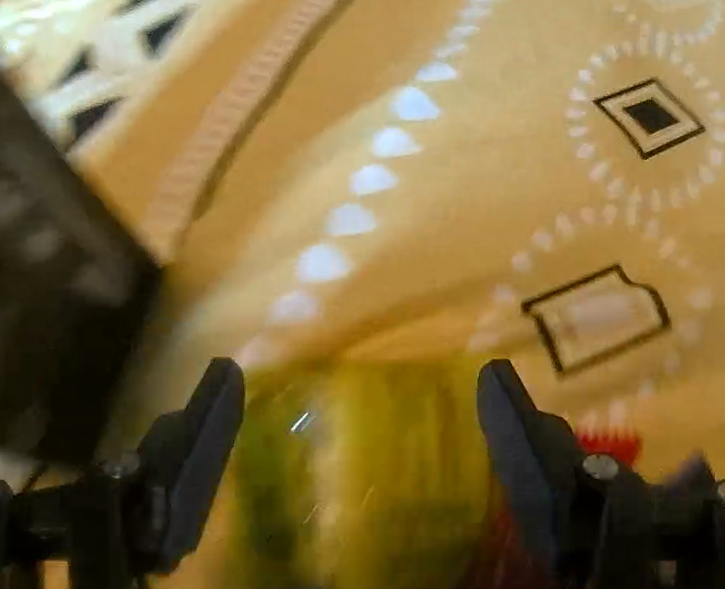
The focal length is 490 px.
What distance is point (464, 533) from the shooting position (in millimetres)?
111

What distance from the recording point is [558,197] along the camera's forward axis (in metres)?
0.15

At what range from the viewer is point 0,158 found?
94 mm

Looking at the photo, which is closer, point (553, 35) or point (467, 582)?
point (467, 582)

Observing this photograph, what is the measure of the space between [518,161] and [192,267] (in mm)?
123

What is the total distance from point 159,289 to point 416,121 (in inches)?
4.55

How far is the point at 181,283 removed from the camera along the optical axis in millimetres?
170

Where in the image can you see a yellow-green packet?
(362, 479)

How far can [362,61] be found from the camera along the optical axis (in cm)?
19.1

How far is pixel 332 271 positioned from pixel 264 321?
2.7cm

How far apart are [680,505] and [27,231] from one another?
0.536ft

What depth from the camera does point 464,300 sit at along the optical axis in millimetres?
143

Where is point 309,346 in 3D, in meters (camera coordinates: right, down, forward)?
(-0.016, 0.016, 0.147)

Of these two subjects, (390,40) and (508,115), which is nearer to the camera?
(508,115)

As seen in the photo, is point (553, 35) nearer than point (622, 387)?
No

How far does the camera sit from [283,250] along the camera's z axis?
0.16 meters

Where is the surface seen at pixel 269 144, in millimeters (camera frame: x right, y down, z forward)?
(-37, -59, 184)

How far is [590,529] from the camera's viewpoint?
68 millimetres
